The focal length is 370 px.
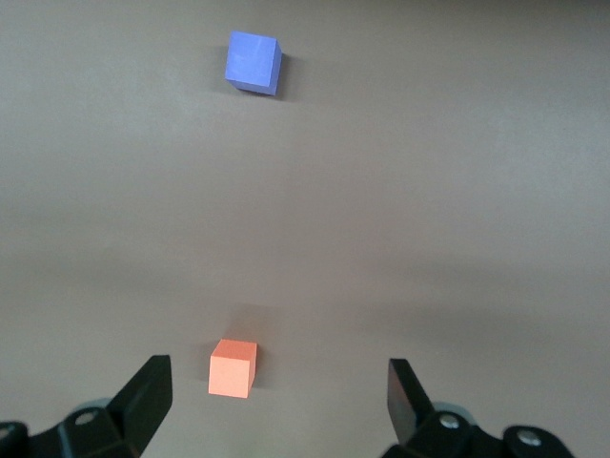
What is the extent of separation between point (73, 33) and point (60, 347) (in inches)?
19.77

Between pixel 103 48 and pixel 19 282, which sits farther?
pixel 19 282

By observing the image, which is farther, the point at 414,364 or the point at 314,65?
the point at 414,364

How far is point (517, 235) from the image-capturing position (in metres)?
0.558

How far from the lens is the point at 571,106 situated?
1.713 ft

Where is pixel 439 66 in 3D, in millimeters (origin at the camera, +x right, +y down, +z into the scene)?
(188, -233, 520)

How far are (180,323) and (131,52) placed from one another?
1.387ft

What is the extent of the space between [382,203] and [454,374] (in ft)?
1.014

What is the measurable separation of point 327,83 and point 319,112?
4.1 cm

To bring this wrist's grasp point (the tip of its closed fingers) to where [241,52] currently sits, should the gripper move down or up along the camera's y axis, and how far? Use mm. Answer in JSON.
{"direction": "up", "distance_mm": 288}

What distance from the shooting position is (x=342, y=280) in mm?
583

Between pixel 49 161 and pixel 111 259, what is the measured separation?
0.581 feet

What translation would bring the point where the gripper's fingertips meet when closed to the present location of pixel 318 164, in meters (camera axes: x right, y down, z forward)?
(0.028, -0.158, 0.388)

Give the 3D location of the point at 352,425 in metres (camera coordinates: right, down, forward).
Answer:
(0.077, 0.334, 0.629)

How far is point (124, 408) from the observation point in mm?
113

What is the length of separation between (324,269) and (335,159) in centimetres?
17.0

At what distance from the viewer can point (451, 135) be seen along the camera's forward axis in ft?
1.759

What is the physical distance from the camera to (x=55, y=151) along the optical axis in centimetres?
56.4

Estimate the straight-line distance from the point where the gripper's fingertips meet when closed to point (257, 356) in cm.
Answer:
47.9

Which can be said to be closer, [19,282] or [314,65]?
[314,65]

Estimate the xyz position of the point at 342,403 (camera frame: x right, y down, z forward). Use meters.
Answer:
(0.060, 0.292, 0.623)

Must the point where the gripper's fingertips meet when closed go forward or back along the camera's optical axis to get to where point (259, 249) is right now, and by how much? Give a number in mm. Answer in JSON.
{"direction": "forward", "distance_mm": 416}

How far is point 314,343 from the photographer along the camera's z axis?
1.985 feet

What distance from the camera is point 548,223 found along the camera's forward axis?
55.3 cm

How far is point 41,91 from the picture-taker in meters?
0.548
